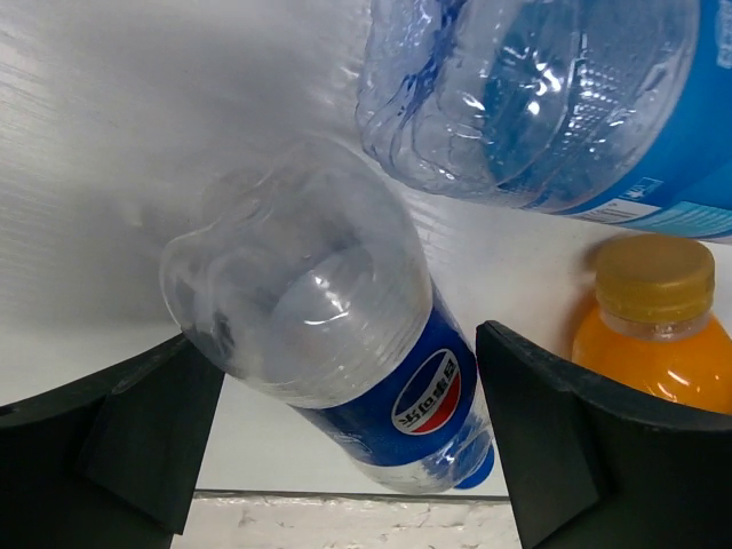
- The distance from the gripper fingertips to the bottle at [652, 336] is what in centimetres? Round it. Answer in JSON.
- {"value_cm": 12}
